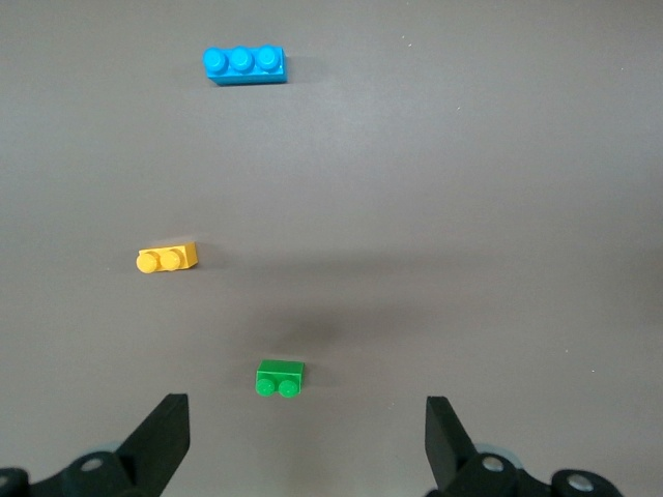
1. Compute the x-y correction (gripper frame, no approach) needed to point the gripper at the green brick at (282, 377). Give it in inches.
Move the gripper 2.5 in left and 5.7 in down.
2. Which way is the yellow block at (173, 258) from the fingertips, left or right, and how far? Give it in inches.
From here, 7.8 in left.
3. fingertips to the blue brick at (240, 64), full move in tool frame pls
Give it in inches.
Using the gripper's own axes, the move from the fingertips to the blue brick at (240, 64) is 4.0 in left, 10.2 in up and 13.2 in forward.
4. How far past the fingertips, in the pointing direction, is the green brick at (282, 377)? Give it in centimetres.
Looks like 38.4 cm.
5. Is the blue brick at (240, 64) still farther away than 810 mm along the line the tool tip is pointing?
No
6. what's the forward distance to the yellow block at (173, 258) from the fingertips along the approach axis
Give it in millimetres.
Approximately 356 mm.
